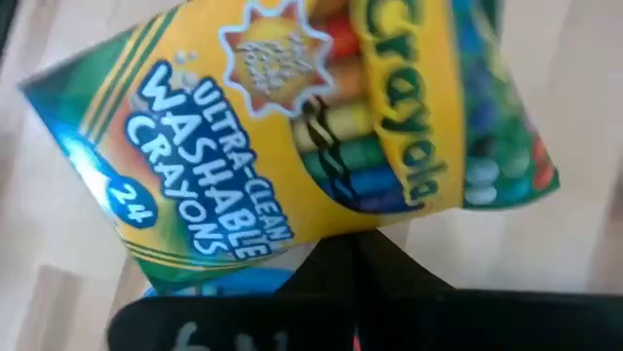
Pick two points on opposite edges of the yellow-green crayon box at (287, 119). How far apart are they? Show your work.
Physical size ~ 10.2 cm
Edge pixels: (77, 171), (503, 66)
Size in the image = sqrt((503 - 77)**2 + (171 - 66)**2) = 439 px
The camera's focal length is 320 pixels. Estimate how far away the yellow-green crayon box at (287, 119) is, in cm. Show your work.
Depth = focal length * physical size / size in the image = 320 * 10.2 / 439 = 7.4 cm
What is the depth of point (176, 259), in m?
0.09
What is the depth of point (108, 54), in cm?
6.7
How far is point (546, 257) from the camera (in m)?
0.15
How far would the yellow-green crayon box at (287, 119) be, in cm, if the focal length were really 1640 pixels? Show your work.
Depth = focal length * physical size / size in the image = 1640 * 10.2 / 439 = 38.1 cm
